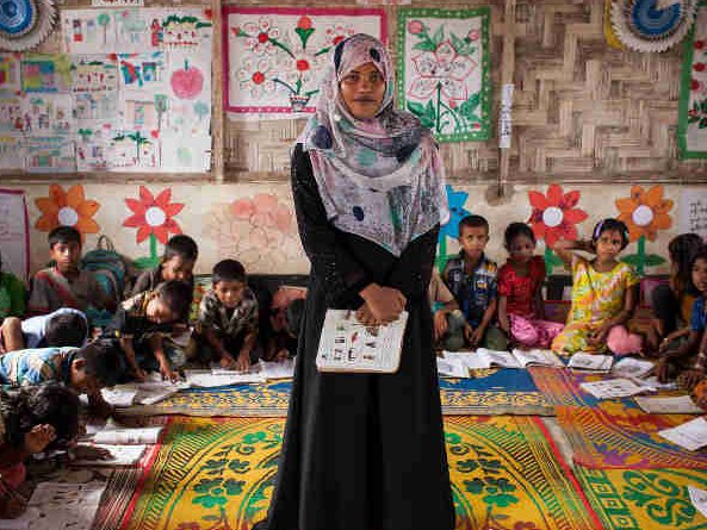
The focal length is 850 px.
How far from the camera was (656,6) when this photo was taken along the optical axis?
547 cm

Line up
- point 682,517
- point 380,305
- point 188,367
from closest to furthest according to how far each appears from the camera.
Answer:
point 380,305
point 682,517
point 188,367

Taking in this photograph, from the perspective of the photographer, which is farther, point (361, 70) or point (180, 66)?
point (180, 66)

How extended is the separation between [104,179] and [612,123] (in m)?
3.38

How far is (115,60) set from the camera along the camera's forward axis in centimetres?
548

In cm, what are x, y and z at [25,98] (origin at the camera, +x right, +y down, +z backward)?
(-214, -109, -551)

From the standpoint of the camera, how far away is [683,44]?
218 inches

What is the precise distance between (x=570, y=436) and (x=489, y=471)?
1.85ft

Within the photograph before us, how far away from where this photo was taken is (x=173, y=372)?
4.59 m

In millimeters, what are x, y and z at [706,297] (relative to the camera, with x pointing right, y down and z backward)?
(1959, 179, -4767)

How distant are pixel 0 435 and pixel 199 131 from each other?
2.77 m

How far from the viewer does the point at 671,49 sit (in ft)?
18.2

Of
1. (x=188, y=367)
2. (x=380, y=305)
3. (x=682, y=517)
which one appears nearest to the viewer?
(x=380, y=305)

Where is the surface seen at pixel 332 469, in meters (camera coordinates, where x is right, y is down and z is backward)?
(-0.07, 0.66, -2.72)

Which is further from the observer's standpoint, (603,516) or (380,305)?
(603,516)

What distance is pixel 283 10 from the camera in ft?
17.9

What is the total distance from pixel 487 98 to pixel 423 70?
45cm

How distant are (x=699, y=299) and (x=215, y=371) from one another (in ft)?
9.00

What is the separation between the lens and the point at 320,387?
2664 mm

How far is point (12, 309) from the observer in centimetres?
495

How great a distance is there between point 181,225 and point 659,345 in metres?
3.14

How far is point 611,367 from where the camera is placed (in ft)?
16.0
